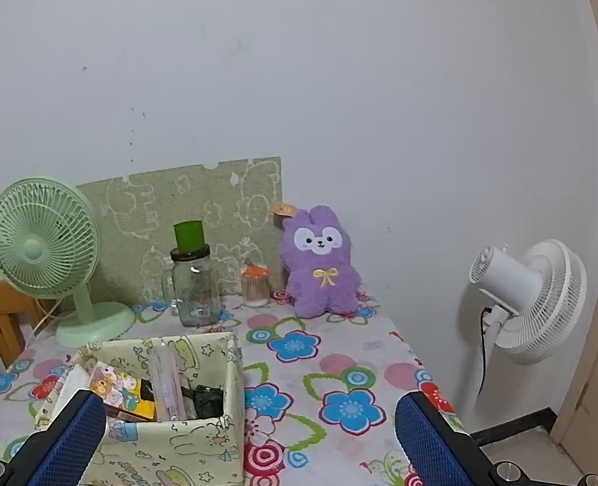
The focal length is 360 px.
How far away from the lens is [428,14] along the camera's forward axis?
67.8 centimetres

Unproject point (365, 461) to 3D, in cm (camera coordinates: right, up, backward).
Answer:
(7.6, -21.8, -31.4)

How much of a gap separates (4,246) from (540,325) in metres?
0.99

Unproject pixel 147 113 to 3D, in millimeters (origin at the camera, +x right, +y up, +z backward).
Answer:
(-293, 271, -648)

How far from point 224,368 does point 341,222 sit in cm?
44.8

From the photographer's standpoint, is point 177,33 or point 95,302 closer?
point 177,33

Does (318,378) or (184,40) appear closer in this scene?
(318,378)

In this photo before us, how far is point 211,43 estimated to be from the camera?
2.081 feet

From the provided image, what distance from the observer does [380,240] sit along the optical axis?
78.9 cm

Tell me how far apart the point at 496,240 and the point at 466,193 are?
0.522 ft

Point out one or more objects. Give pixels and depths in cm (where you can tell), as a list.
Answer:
- purple plush rabbit (319, 270): 64.0 cm
- glass jar (197, 290)

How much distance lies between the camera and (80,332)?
22.39 inches

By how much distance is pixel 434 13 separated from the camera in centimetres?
67.8

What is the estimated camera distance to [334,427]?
14.45 inches

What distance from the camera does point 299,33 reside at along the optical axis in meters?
0.66

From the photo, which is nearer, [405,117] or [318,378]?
[318,378]

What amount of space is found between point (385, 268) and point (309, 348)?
0.34 meters

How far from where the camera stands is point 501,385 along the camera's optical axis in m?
0.98
